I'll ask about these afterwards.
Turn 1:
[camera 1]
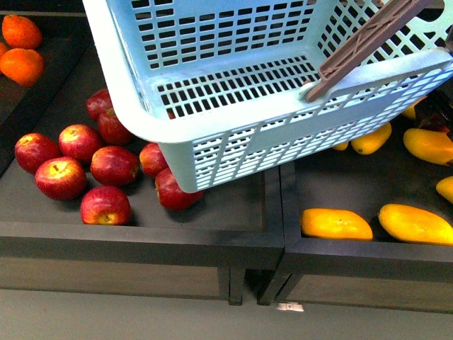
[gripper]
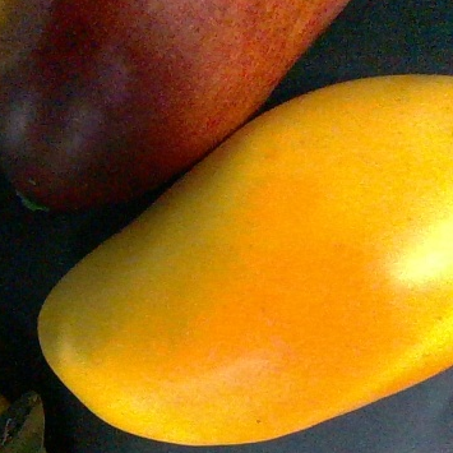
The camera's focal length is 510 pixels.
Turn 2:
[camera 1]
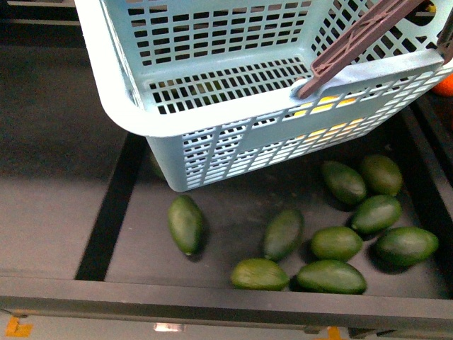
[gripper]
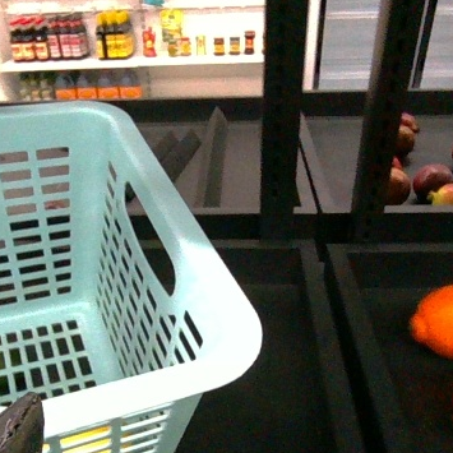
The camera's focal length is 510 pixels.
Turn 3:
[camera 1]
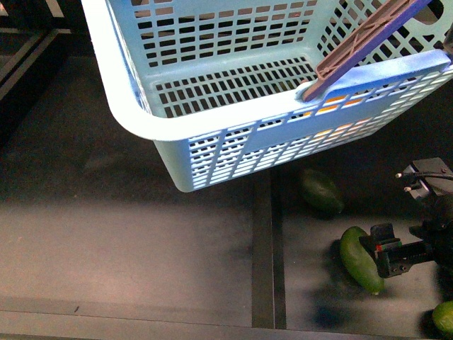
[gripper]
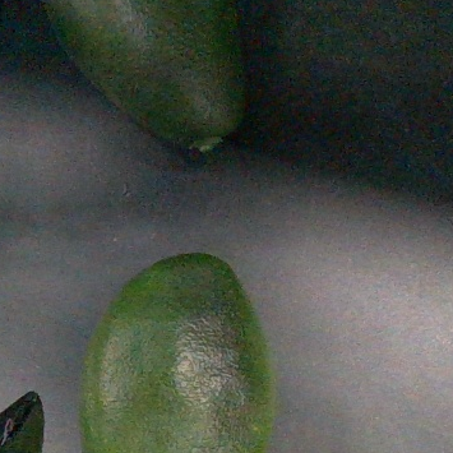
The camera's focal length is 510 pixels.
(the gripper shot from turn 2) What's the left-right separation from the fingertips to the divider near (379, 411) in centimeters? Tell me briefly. That's 15.2 centimeters right.
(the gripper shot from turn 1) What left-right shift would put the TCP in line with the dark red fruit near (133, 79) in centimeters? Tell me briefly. 2.1 centimeters left, more or less.
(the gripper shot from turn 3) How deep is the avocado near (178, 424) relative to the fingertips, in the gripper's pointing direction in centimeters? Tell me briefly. I'd say 1.9 centimeters.
